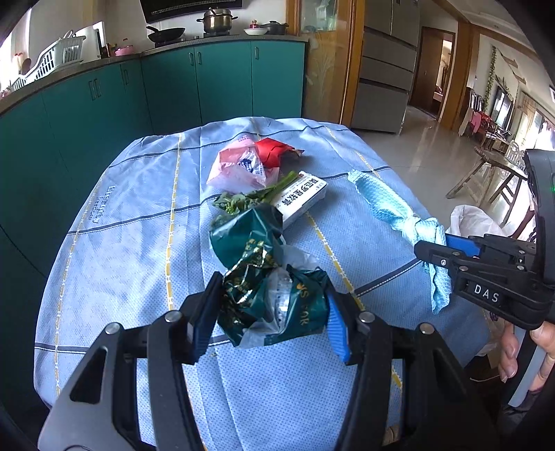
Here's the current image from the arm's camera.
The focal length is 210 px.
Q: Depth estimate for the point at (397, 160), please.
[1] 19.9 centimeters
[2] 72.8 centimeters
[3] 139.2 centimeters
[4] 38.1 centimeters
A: [3]
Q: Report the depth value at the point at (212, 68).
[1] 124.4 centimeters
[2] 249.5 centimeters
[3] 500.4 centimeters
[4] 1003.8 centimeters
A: [1]
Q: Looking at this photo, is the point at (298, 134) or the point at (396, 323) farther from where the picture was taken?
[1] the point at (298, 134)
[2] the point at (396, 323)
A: [1]
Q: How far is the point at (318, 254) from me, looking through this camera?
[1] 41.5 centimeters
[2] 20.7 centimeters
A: [2]
